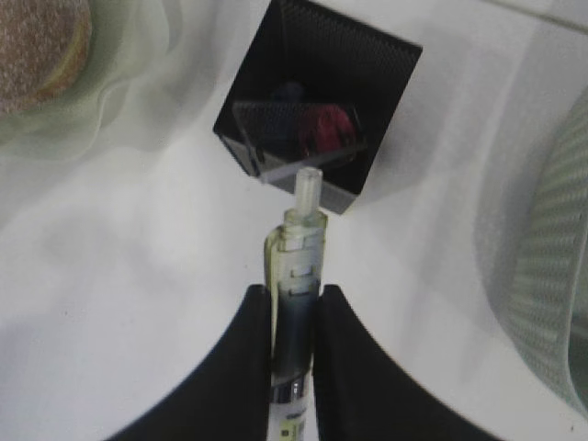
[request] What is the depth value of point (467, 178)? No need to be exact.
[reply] ~0.30 metres
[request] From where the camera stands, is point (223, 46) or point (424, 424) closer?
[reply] point (424, 424)
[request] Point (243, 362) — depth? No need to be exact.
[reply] ~0.08 metres
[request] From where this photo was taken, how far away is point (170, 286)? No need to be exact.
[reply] ~0.30 metres
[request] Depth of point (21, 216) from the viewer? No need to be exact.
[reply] ~0.31 metres
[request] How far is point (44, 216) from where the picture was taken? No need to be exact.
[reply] ~0.31 metres
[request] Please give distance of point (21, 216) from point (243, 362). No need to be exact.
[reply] ~0.29 metres
